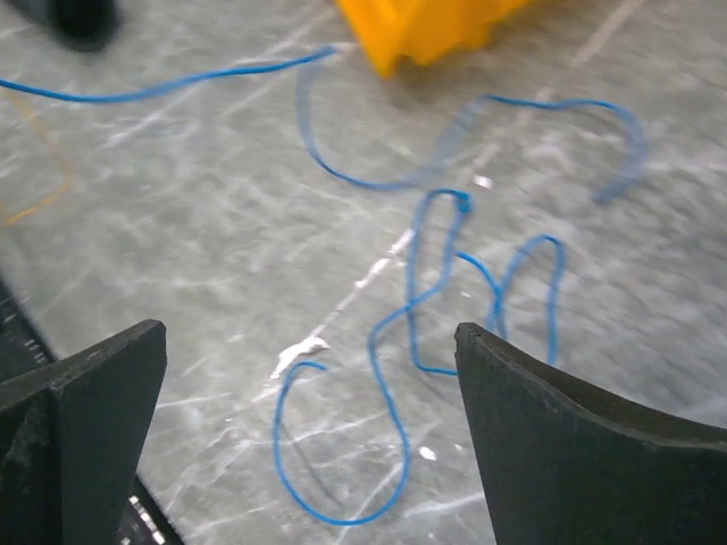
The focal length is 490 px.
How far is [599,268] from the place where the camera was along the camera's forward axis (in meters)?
0.25

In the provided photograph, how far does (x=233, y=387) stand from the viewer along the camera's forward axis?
0.902 ft

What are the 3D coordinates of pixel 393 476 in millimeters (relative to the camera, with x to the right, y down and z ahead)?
(15, 103, 250)

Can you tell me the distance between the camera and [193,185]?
0.994ft

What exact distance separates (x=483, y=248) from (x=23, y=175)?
32.1 cm

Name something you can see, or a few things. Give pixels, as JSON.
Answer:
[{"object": "loose blue strand", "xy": [412, 328]}]

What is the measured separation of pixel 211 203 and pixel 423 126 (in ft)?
0.44

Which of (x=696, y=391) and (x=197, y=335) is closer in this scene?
(x=696, y=391)

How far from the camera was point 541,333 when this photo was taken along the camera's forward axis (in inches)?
9.75

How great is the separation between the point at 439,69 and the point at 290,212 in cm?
11.7

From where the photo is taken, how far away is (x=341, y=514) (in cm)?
25.2

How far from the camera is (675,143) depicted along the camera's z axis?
25.0 cm

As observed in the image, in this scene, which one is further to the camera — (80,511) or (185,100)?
(185,100)

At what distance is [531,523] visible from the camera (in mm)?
95

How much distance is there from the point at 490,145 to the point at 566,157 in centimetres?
3.8

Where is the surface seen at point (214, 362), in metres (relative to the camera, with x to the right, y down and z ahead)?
(-0.087, 0.052, 0.280)

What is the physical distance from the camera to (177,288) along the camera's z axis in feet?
0.96

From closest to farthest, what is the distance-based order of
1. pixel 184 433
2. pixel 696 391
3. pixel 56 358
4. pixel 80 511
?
pixel 80 511 → pixel 696 391 → pixel 184 433 → pixel 56 358
